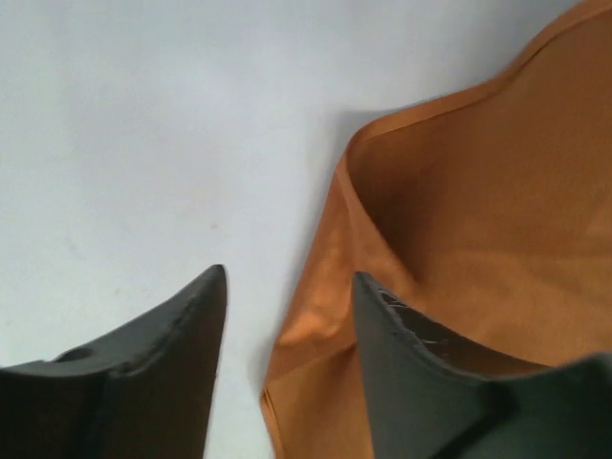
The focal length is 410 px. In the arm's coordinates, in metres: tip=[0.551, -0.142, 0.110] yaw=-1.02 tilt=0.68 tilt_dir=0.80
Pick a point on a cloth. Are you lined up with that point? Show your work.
Cloth: pixel (511, 207)
Where the gripper would land if lowered vertically: (317, 229)
Error right in the picture ≈ 0.098 m
Error up in the picture ≈ 0.015 m
Picture right, in the arm's axes = (cos(yaw), sin(yaw)) = (cos(-1.02), sin(-1.02)) = (0.523, -0.852)
Picture up, in the arm's axes = (-sin(yaw), cos(yaw)) = (0.852, 0.523)
Move = error right × picture right + error up × picture up = 0.098 × (0.523, -0.852) + 0.015 × (0.852, 0.523) = (0.064, -0.076) m
Goal = tip + move = (0.551, -0.142) + (0.064, -0.076) = (0.615, -0.218) m
Length of the move = √(0.064² + (-0.076)²) = 0.099 m
Lined up (within 0.02 m)? 0.099 ≥ 0.02, so no
